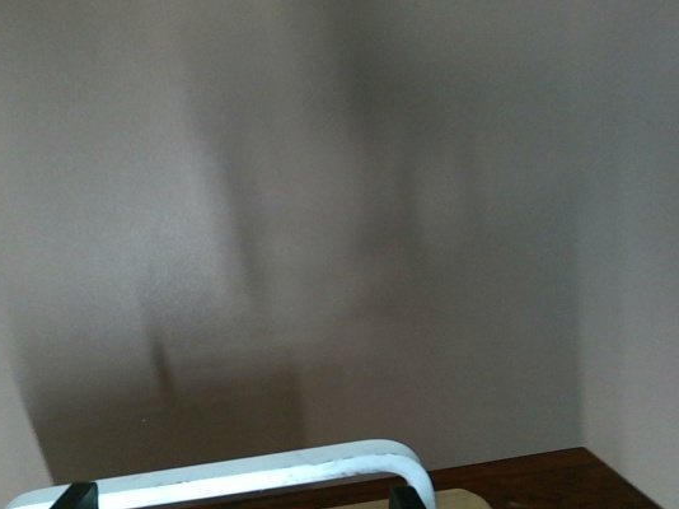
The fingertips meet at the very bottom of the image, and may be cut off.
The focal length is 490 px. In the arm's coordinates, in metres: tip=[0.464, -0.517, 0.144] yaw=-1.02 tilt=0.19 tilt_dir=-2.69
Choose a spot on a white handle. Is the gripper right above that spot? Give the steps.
White handle: at (270, 471)
Spot straight below the gripper: (247, 477)
Error right in the image ≈ 0.008 m
Error up in the image ≈ 0.002 m
Image right, in the arm's axes = (cos(yaw), sin(yaw)) = (cos(-1.02), sin(-1.02)) = (0.523, -0.852)
Image up, in the arm's axes = (-sin(yaw), cos(yaw)) = (0.852, 0.523)
Move = error right · image right + error up · image up = 0.008 · (0.523, -0.852) + 0.002 · (0.852, 0.523) = (0.006, -0.006) m
New position = tip + move = (0.464, -0.517) + (0.006, -0.006) = (0.470, -0.523) m
Length of the move = √(0.006² + (-0.006)²) = 0.008 m
Lined up (within 0.02 m)? 0.008 < 0.02, so yes
